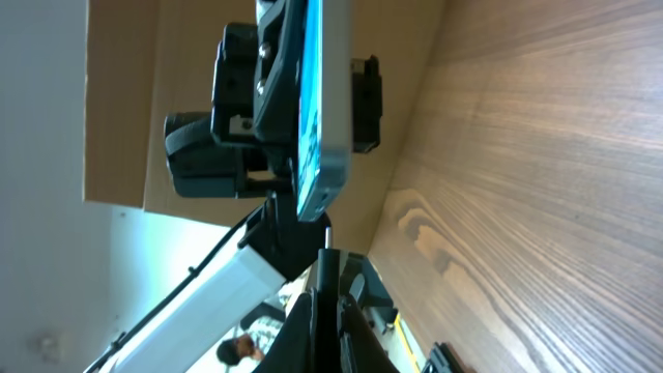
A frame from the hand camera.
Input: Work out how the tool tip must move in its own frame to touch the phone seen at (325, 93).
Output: 0.0 in left; 2.3 in up; 0.1 in forward
